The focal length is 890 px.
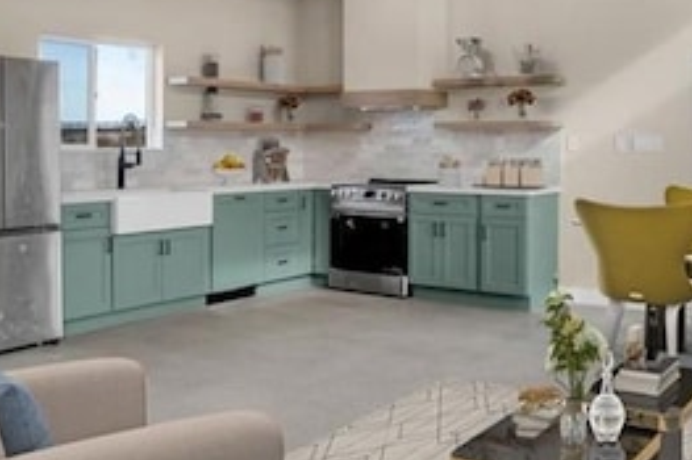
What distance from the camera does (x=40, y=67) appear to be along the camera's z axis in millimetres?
5122

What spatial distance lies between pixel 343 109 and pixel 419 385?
161 inches

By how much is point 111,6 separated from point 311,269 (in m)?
2.72

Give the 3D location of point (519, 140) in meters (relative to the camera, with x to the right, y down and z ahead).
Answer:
(1.41, -0.74, 7.22)

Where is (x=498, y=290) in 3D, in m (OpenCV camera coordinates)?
(1.13, 0.44, 6.66)

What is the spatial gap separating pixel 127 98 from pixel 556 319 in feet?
15.9

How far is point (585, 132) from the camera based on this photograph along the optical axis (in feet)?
22.5

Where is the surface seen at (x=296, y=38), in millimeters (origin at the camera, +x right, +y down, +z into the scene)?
(-475, -1821, 8229)

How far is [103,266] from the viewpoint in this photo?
5.73 m

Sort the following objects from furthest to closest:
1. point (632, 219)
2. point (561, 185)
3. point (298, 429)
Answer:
1. point (561, 185)
2. point (632, 219)
3. point (298, 429)

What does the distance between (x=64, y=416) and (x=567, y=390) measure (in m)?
1.44

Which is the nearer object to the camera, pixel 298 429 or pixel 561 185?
pixel 298 429

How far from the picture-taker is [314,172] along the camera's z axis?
8235mm

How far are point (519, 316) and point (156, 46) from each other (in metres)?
3.43

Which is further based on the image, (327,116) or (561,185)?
(327,116)

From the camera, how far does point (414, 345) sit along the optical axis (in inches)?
212

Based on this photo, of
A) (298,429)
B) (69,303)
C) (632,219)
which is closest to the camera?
(298,429)

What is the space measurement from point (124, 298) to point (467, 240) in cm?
256

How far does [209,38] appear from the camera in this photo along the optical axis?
7.28 meters

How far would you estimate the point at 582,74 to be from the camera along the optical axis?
6.82m

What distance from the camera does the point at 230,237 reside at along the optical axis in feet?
22.1

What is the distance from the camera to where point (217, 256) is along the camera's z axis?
6.62 meters

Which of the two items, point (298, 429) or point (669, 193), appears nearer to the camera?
point (298, 429)
